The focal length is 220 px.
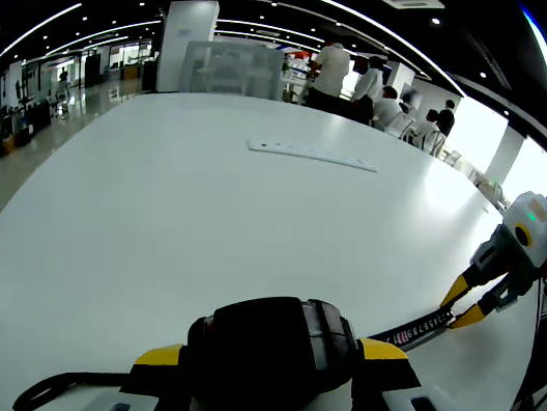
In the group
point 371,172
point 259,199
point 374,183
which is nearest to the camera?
point 259,199

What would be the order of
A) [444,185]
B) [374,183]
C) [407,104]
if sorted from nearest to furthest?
[374,183] < [444,185] < [407,104]

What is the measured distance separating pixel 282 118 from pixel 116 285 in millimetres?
599

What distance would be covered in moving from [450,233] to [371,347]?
0.430 metres

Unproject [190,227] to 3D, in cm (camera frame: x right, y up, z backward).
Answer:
(-8.4, -2.1, -21.0)

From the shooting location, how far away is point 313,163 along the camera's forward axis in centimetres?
40.4

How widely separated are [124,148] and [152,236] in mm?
232

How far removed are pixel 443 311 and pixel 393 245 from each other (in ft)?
0.382

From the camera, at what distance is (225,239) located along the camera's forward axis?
0.209 meters

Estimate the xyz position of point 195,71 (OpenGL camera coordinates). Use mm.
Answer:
(-343, 611, -808)

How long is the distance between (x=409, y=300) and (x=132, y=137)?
51.9cm

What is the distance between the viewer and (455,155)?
11.668ft

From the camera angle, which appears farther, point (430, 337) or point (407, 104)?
point (407, 104)

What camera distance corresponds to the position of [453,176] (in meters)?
0.893

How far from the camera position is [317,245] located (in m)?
0.232

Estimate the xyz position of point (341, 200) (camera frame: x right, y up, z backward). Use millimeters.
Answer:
(101, 9, -320)

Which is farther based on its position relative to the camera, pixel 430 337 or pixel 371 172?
pixel 371 172

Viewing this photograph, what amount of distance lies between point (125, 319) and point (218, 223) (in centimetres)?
13.1

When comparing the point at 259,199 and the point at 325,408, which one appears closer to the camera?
the point at 325,408

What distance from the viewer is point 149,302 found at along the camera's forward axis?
0.139 metres

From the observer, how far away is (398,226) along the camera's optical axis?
1.010ft

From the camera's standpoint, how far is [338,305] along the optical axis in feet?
0.575

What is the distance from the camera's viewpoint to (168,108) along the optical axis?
0.535 meters
